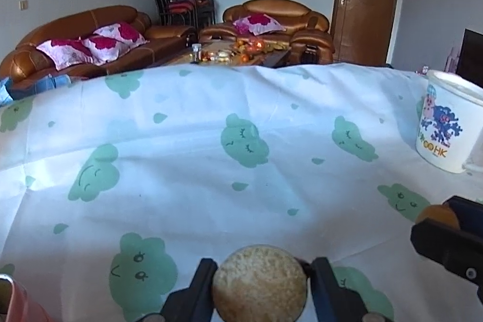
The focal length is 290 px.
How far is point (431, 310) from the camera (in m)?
0.15
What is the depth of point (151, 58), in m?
2.27
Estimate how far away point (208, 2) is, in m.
3.33
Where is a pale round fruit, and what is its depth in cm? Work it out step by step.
Location: (260, 284)
Endpoints: (212, 291), (306, 291)
Span in pixels = 306 - 212 = 94 px
Actual span ≈ 3.4 cm
Distance = focal length * actual span / span in pixels = 290 * 3.4 / 94 = 10.5 cm
